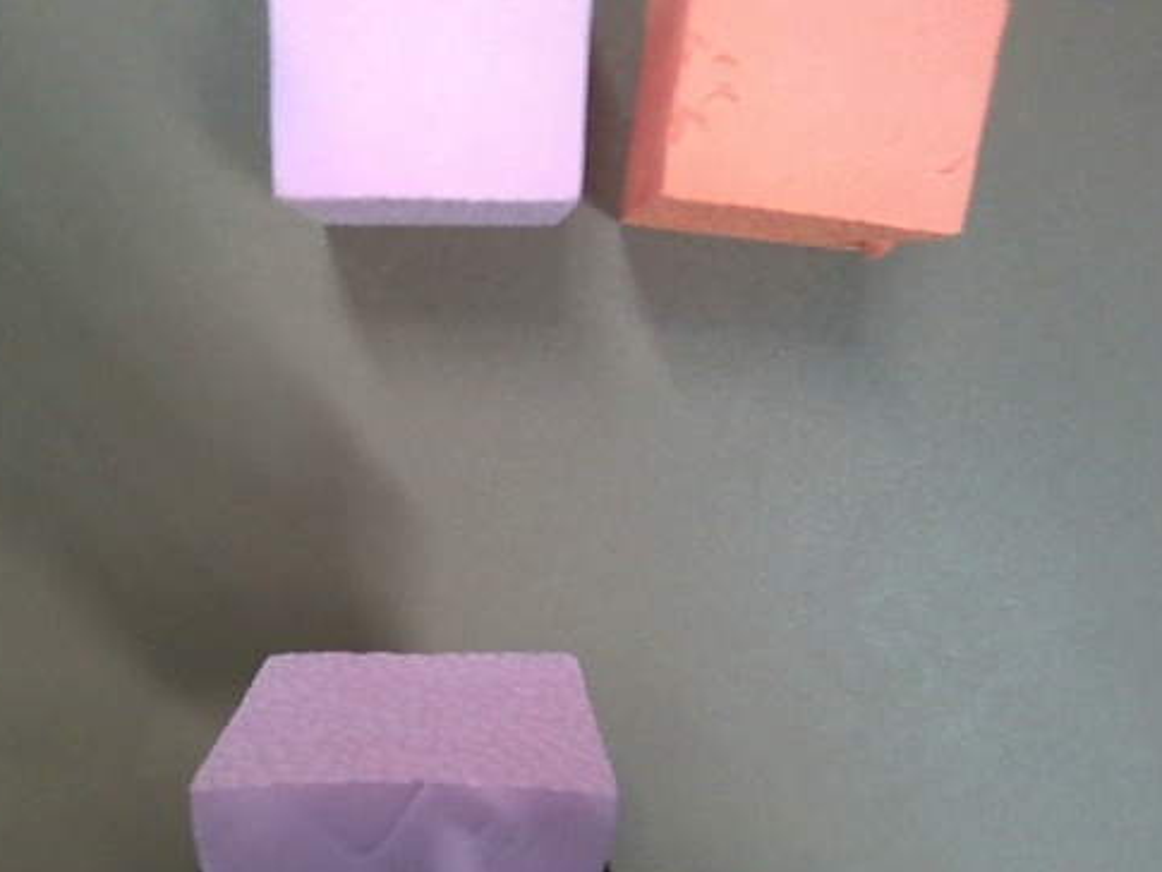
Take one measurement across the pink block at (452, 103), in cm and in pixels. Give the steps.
True span: about 6.0 cm
Edges: (269, 103), (585, 103)
Apparent span = 585 - 269 = 316 px
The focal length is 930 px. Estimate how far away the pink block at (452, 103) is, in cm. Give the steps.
Depth = focal length * true span / apparent span = 930 * 6.0 / 316 = 17.7 cm
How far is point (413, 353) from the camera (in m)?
0.243
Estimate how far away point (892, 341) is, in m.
0.242
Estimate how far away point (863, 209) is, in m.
0.179
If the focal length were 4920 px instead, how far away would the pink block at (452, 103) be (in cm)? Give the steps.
Depth = focal length * true span / apparent span = 4920 * 6.0 / 316 = 93.4 cm
